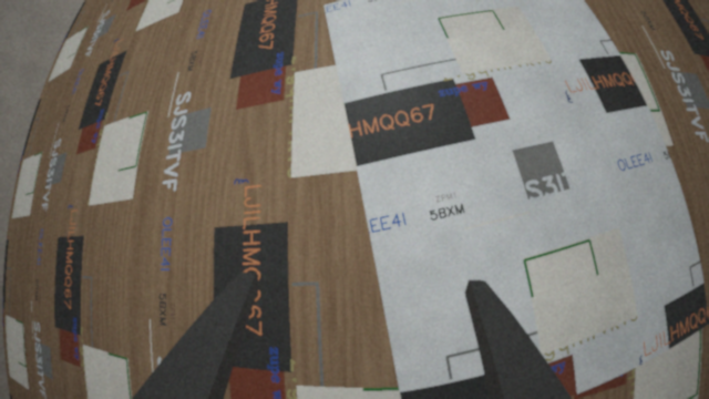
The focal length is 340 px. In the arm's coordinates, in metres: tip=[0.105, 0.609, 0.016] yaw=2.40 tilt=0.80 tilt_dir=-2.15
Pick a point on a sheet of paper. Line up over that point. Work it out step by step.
Sheet of paper: at (513, 188)
Going straight down, the gripper lands at: (383, 286)
Gap right in the picture ≈ 0.072 m
Gap up in the picture ≈ 0.052 m
Picture right, in the arm's axes = (cos(yaw), sin(yaw)) = (cos(2.40), sin(2.40)) = (-0.737, 0.675)
Picture up, in the arm's axes = (-sin(yaw), cos(yaw)) = (-0.675, -0.737)
Move = gap right * picture right + gap up * picture up = 0.072 * (-0.737, 0.675) + 0.052 * (-0.675, -0.737) = (-0.088, 0.010) m
New position = tip + move = (0.105, 0.609) + (-0.088, 0.010) = (0.017, 0.619) m
Distance to move = sqrt((-0.088)^2 + 0.010^2) = 0.089 m
Lined up before moving (within 0.02 m)? 0.089 >= 0.02, so no
